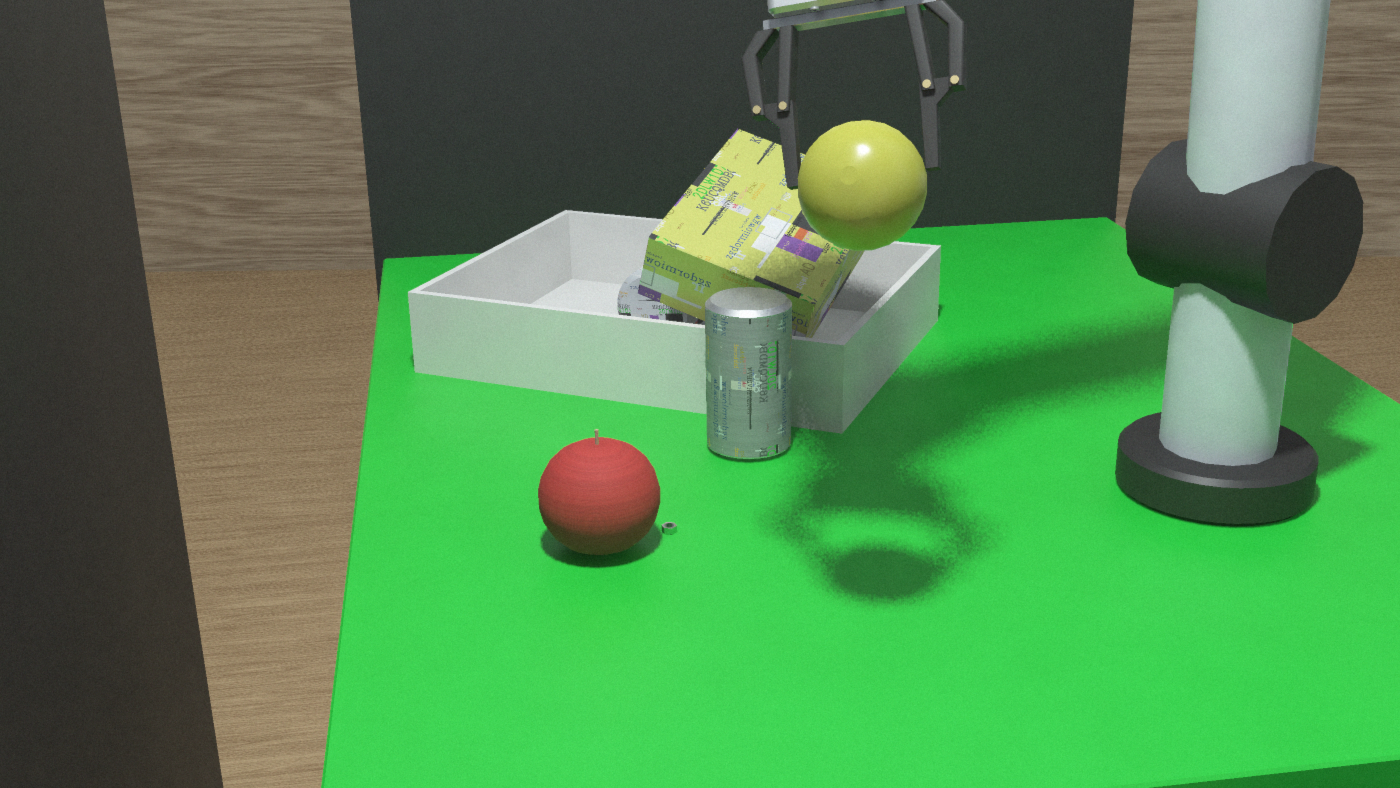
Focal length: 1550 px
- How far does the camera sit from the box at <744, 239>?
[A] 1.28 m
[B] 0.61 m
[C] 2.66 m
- [A]
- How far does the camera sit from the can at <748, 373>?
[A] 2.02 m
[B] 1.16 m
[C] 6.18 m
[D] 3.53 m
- [B]
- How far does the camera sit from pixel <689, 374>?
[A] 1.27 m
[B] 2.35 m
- [A]
